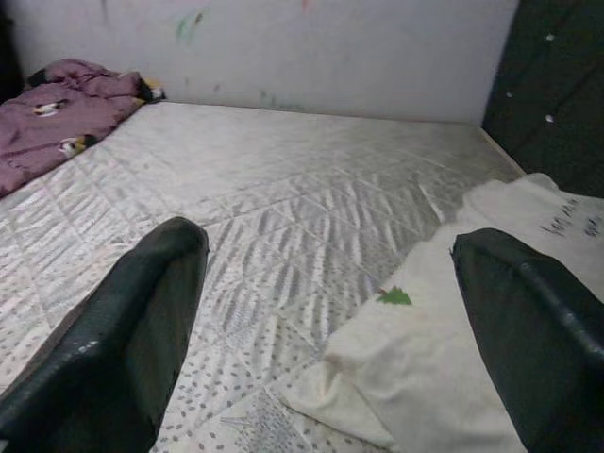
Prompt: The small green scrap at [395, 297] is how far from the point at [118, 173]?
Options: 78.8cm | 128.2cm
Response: 78.8cm

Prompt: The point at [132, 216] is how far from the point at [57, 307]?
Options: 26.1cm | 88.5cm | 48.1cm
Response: 26.1cm

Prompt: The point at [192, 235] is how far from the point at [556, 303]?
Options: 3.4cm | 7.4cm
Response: 7.4cm

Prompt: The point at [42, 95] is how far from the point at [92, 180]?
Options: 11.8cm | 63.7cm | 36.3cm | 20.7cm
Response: 63.7cm

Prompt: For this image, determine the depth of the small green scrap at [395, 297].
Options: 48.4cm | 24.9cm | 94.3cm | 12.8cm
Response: 48.4cm

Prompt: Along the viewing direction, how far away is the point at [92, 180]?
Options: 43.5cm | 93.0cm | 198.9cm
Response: 93.0cm

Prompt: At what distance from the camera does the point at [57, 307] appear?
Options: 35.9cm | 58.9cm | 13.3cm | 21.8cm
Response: 58.9cm

